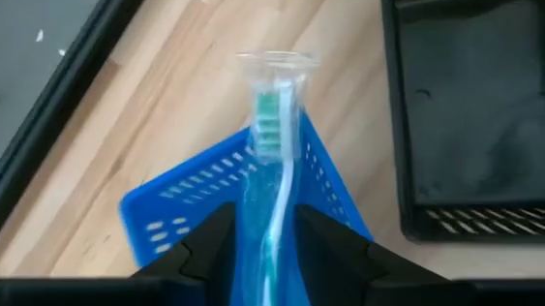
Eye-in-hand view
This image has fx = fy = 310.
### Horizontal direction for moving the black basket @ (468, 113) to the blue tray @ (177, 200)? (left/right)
left

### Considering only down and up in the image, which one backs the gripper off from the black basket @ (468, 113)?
down

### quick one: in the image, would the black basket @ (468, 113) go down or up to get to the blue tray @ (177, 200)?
down

